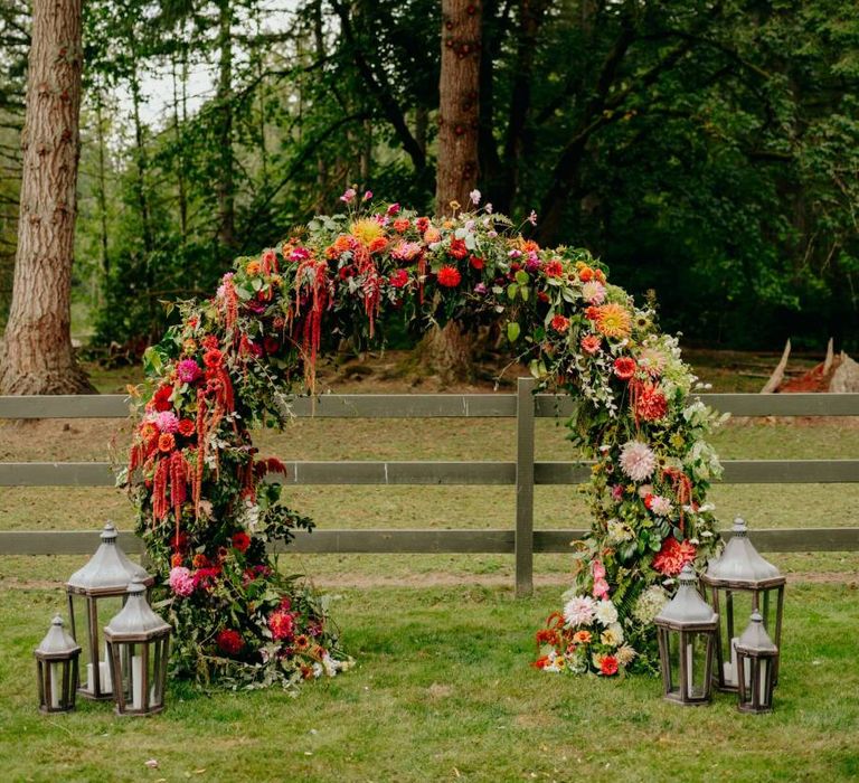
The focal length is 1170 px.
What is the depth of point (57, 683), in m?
5.13
